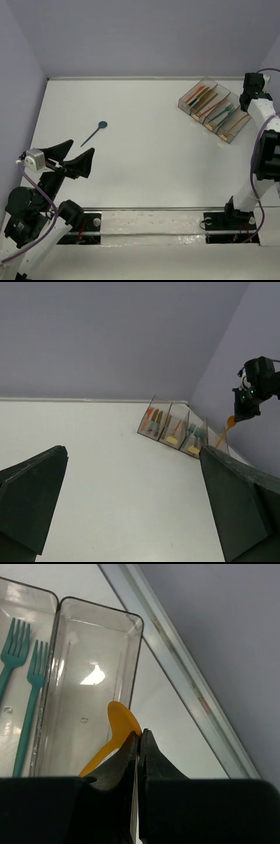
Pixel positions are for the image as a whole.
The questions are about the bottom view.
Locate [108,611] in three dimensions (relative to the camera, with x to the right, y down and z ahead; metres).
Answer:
(-0.032, -0.095, 0.239)

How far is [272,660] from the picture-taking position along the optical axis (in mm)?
217

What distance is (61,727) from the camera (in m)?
0.265

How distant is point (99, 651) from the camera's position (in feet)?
0.900

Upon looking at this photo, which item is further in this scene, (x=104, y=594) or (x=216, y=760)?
(x=216, y=760)

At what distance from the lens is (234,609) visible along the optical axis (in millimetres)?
218

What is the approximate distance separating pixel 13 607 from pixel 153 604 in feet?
0.542

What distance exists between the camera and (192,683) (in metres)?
0.321

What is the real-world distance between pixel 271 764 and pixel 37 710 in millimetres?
327

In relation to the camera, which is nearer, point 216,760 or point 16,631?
point 16,631

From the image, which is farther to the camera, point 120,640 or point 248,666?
point 120,640

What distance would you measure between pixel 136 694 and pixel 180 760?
109 mm

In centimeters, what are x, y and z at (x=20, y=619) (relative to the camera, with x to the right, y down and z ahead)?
(-12.7, -9.0, 25.0)

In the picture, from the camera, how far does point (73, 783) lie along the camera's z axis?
0.034 m

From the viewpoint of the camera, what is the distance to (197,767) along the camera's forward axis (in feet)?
1.036

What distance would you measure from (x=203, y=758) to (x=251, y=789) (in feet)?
0.991

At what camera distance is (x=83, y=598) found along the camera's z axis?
269 mm

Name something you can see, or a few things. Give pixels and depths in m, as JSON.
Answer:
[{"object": "otherwise empty end bin", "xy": [88, 681], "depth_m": 0.272}, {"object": "orange spoon", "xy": [118, 723], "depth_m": 0.181}]
